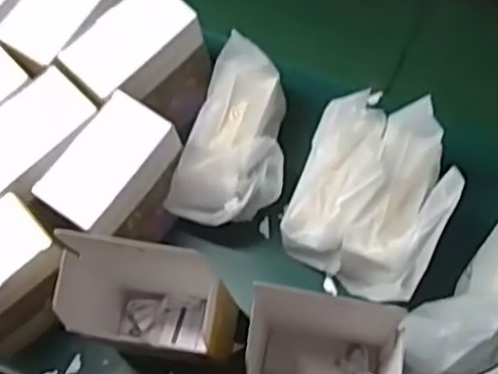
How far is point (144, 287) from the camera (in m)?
0.60
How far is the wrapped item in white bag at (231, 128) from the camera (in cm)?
73.2
